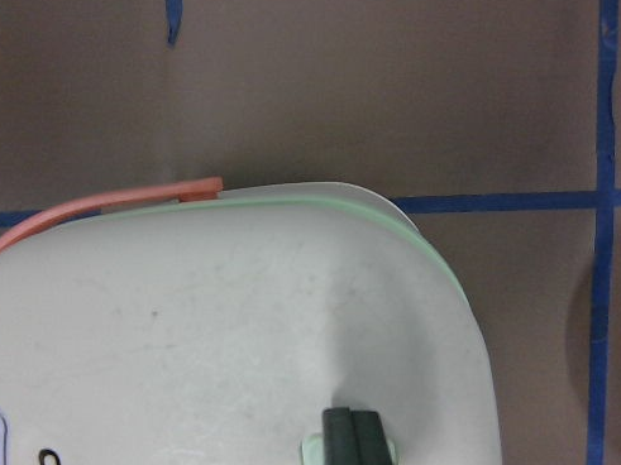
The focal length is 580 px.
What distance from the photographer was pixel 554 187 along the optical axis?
33.6cm

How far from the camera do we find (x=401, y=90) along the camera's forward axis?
13.27 inches

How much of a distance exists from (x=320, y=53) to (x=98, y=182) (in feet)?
0.52

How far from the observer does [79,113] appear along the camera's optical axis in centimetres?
36.0

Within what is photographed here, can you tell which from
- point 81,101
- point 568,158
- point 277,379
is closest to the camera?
point 277,379

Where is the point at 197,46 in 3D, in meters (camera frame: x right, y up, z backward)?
(-0.067, 0.111, -0.346)

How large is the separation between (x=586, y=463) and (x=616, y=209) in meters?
0.16

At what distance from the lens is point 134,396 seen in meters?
0.19

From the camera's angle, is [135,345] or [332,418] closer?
[332,418]

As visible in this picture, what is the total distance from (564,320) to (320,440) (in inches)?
8.91

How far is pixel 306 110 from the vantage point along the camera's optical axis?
34.5 centimetres

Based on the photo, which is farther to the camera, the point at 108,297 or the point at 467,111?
the point at 467,111

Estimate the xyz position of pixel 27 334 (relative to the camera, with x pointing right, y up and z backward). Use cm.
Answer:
(-9.1, -3.3, -18.8)

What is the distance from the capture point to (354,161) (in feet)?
1.14

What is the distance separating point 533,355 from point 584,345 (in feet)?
0.10

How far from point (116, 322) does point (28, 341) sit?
0.03m

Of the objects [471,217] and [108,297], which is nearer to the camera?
[108,297]

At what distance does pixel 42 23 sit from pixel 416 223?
256mm

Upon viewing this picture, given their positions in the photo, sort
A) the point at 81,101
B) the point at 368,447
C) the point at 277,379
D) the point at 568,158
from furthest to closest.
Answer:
the point at 81,101
the point at 568,158
the point at 277,379
the point at 368,447

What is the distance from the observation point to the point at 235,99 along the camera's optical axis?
348 millimetres

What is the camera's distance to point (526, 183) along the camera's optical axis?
13.30 inches

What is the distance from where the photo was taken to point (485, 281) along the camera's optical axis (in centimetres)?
34.9

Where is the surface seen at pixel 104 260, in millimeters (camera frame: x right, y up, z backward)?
(-65, -9, -184)
